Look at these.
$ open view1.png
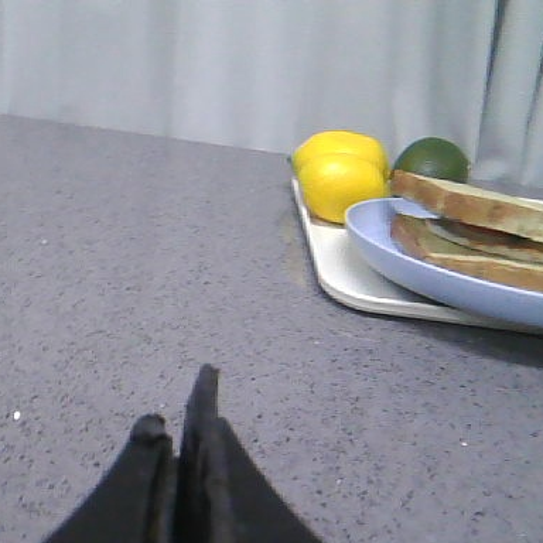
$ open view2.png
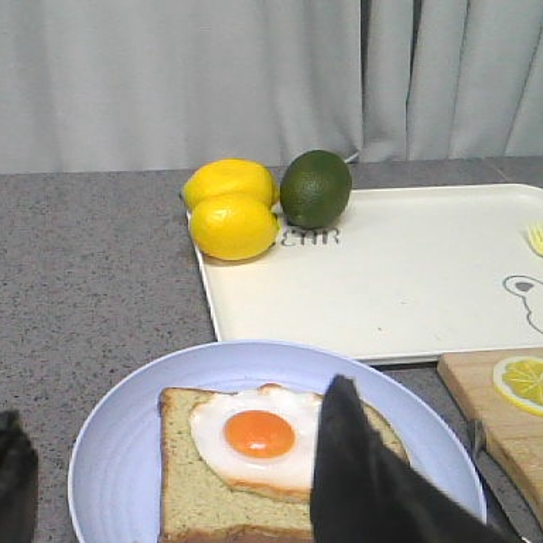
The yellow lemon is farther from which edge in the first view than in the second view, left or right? left
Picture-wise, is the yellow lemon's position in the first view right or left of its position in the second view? right
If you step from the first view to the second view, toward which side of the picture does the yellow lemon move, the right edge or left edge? left edge
